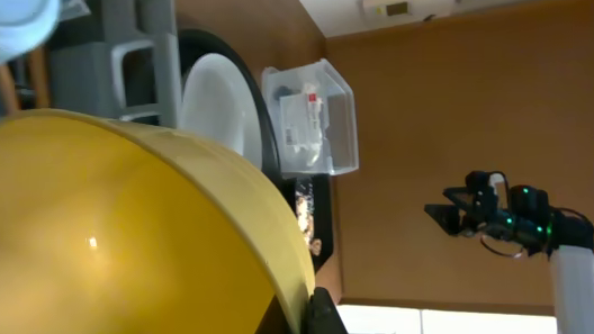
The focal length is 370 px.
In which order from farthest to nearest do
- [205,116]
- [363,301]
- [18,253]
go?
1. [363,301]
2. [205,116]
3. [18,253]

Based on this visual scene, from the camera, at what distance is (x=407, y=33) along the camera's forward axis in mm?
1076

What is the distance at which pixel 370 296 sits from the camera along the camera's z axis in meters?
1.110

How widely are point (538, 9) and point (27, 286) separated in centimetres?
119.9

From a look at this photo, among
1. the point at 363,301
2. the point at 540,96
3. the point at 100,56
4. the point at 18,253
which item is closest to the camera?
the point at 18,253

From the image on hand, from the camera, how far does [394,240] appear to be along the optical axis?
1088 millimetres

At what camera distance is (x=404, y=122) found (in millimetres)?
1079

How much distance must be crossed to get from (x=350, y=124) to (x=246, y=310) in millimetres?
754

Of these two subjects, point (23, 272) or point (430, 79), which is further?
point (430, 79)

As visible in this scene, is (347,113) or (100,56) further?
(347,113)

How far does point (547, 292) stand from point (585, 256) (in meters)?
0.454

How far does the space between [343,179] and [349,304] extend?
0.389 meters

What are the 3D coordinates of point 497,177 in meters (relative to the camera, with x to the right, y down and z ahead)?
(0.411, 0.021, 0.736)

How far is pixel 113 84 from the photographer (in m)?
0.209

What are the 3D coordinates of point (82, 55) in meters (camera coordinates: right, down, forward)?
(-0.123, -0.064, 0.212)

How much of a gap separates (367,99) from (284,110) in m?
0.585

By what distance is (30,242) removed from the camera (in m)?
0.132

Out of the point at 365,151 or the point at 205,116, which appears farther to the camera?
the point at 365,151

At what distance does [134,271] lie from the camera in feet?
0.506

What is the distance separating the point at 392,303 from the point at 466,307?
0.685ft

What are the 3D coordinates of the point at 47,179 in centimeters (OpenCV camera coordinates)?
(-8.7, 0.4, 12.8)

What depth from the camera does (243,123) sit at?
0.505 meters

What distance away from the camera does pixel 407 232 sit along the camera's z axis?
3.526 ft
